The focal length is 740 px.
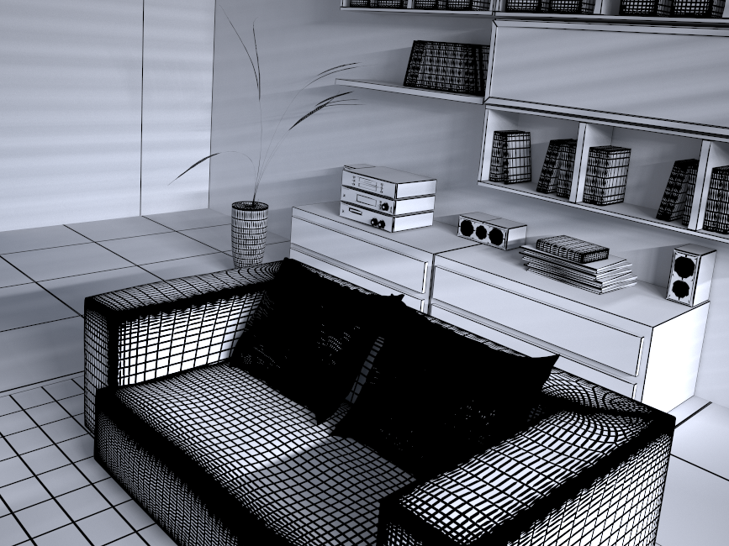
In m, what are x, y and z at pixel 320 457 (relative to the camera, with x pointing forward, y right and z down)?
(2.14, -0.12, 0.51)

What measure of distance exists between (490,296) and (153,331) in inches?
62.4

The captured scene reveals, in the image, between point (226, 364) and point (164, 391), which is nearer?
point (164, 391)

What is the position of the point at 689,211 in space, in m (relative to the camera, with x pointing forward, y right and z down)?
(3.02, 1.34, -0.25)

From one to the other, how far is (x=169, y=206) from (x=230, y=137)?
741mm

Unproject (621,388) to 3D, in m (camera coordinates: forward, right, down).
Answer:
(3.02, 1.03, 0.46)

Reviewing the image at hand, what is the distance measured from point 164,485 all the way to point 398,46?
3051 mm

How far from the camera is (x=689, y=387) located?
3.34m

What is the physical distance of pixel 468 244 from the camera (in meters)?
3.88

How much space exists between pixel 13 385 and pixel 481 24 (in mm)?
2831

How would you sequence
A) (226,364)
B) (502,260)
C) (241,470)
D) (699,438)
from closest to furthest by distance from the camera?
(241,470)
(226,364)
(699,438)
(502,260)

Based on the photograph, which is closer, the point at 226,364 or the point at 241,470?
the point at 241,470

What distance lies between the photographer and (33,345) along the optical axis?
11.2ft

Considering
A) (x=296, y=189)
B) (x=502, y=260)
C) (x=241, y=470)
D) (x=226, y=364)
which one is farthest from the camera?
(x=296, y=189)

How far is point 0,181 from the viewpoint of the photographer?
4.97m

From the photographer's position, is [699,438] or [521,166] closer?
[699,438]

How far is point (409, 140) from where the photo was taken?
4400mm

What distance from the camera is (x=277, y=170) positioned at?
5.39m

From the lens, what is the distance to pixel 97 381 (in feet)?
8.21

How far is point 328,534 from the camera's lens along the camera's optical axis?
1.81m

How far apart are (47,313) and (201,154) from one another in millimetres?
2495

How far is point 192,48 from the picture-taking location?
5.64m

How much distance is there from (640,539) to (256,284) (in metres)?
1.49
